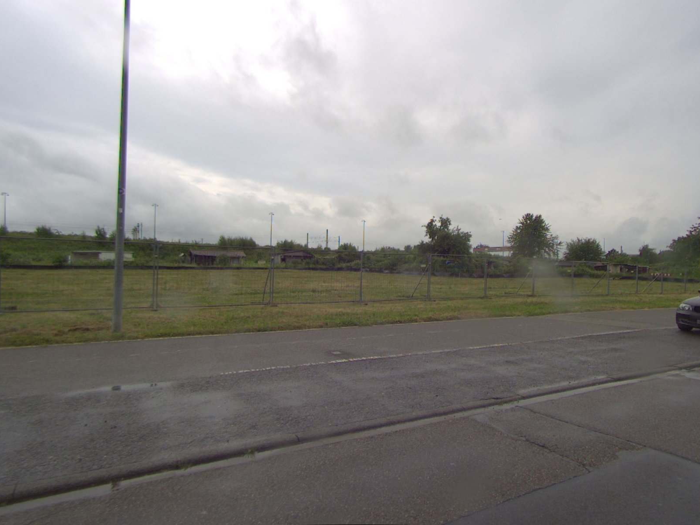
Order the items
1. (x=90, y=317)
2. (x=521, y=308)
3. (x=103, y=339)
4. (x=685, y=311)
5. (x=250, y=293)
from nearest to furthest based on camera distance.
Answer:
(x=103, y=339) < (x=90, y=317) < (x=685, y=311) < (x=521, y=308) < (x=250, y=293)

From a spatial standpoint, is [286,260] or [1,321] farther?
[286,260]

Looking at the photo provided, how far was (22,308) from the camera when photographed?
36.3 ft

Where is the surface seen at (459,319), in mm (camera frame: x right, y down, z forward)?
(2786, 1383, 10873)

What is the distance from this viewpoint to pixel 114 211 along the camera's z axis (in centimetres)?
843

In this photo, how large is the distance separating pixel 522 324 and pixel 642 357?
123 inches

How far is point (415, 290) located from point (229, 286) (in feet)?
27.2

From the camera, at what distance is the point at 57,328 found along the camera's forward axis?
7998 millimetres

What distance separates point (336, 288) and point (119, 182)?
11.9 m

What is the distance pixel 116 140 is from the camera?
840 cm

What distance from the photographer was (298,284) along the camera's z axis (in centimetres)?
2057

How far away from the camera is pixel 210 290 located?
17.4 meters

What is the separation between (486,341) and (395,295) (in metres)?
9.01

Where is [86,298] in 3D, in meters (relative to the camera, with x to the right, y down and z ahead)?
(-8.29, 1.09, 13.75)

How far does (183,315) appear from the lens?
32.8 ft

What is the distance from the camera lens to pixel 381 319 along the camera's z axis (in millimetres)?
10376

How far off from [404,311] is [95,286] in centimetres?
1279

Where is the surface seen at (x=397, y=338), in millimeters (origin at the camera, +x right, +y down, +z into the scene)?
(919, 1411, 8289)

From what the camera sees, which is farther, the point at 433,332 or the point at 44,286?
the point at 44,286

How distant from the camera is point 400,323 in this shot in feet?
33.2

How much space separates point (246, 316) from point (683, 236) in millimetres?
81759

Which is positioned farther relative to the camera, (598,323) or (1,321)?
(598,323)

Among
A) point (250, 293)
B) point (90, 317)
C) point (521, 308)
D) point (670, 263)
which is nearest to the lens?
point (90, 317)
